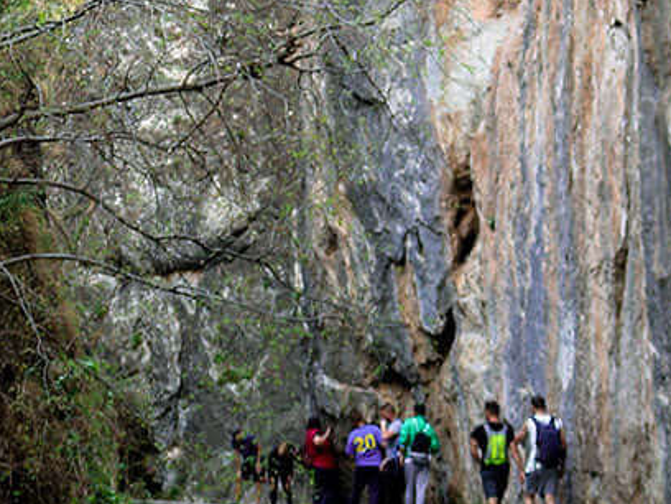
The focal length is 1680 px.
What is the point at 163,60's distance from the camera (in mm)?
10352

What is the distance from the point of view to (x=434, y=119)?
88.8ft

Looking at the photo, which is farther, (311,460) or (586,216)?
(311,460)

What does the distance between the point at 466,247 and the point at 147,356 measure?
624 inches

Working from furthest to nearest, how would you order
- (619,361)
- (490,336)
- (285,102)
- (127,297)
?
(127,297) > (490,336) > (619,361) > (285,102)

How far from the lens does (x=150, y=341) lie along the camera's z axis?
40891mm

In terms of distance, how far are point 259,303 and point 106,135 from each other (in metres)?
1.89

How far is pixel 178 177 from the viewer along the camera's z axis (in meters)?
11.6

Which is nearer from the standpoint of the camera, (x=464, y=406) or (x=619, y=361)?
(x=619, y=361)

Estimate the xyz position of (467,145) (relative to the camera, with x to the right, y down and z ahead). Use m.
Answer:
(1.98, -1.60, 26.13)

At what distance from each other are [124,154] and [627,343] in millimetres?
8866

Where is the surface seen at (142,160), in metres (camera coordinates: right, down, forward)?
(-1.23, -0.58, 10.68)

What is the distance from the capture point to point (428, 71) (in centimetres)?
2709

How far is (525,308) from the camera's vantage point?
22.9 meters

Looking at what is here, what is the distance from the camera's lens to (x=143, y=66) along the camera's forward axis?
11.1 metres

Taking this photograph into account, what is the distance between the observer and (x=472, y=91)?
2614 cm

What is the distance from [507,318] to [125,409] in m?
11.6

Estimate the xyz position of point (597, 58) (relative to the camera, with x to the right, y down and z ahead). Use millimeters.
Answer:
(2965, -2200, 19975)

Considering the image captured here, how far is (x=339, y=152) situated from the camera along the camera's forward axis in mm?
10432

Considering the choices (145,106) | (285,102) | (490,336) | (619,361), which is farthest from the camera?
(490,336)

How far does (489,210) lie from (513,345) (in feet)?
8.67

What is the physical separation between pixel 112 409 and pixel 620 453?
8.15m

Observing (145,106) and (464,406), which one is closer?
(145,106)
